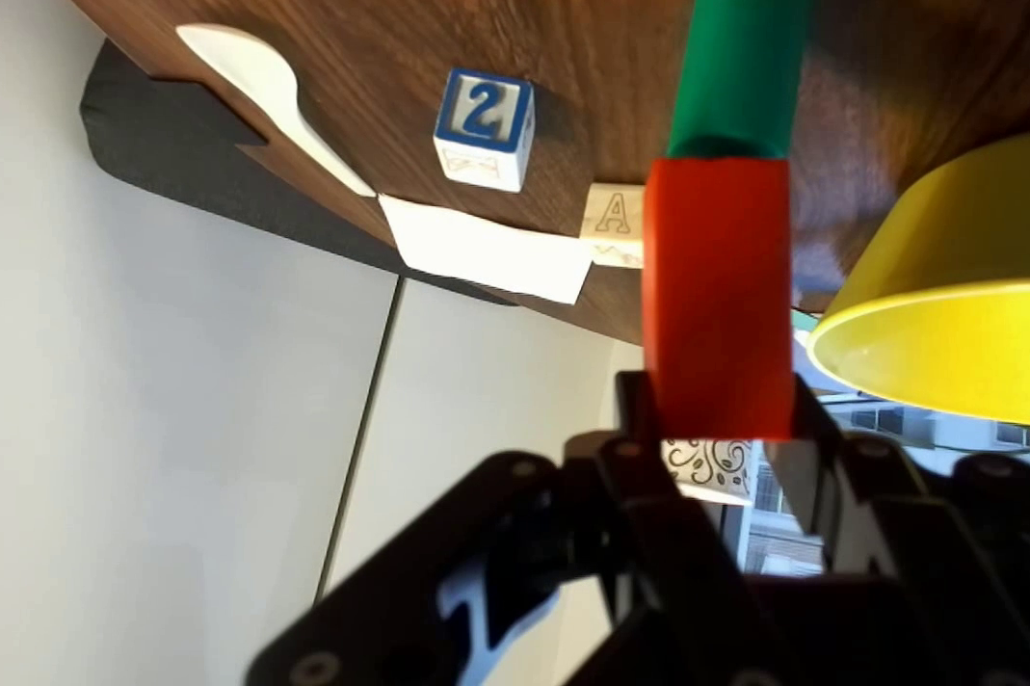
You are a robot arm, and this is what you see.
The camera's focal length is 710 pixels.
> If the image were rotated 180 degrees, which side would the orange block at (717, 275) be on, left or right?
left
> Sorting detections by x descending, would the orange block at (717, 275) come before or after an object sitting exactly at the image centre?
before
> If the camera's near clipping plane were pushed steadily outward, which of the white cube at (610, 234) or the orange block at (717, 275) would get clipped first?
the orange block
